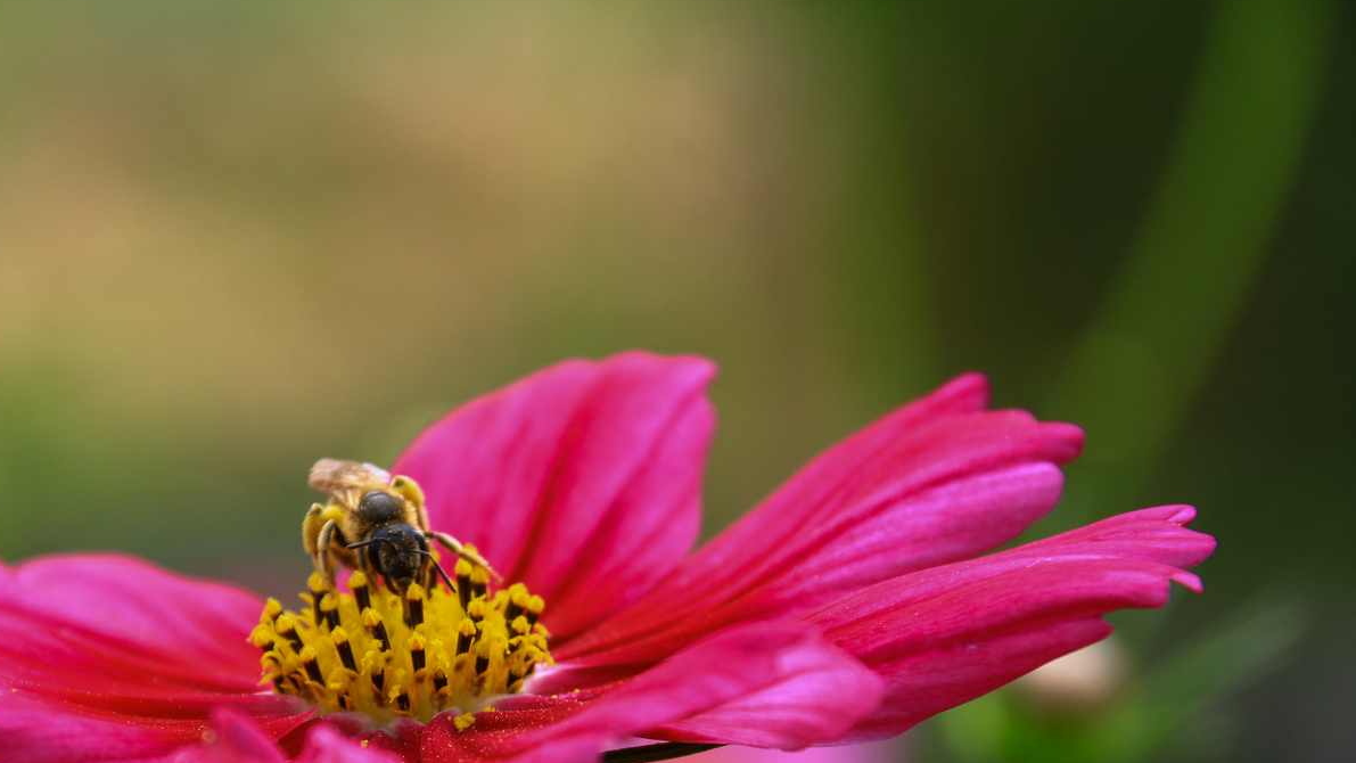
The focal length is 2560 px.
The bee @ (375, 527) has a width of 6 mm.
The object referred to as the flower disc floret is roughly 14 mm long.
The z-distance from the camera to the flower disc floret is 125 mm.
